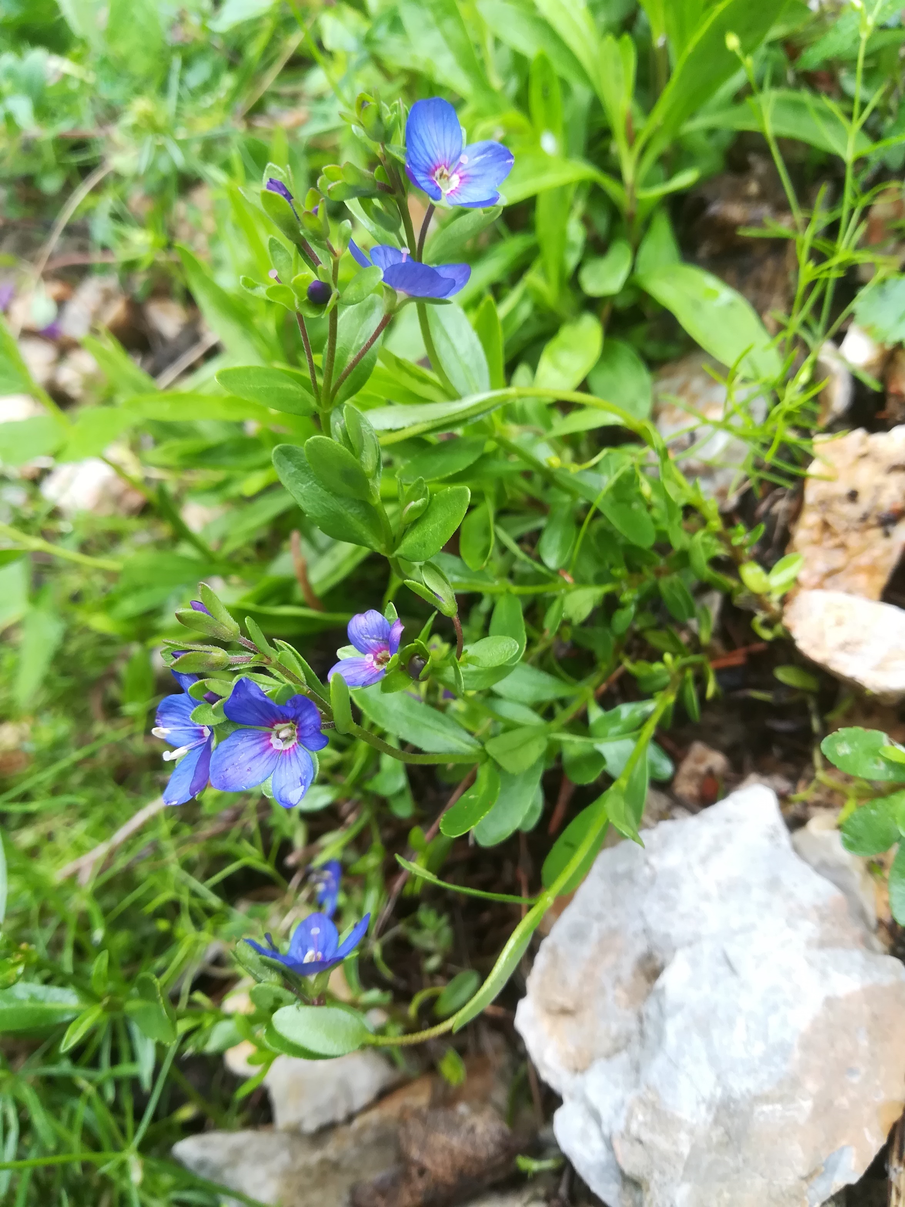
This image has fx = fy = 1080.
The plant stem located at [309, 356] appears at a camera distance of 105 millimetres.
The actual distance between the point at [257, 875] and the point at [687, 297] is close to 110 millimetres.
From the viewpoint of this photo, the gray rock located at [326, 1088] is 147 millimetres away.
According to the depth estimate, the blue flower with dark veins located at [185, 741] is 108 millimetres from the camera.
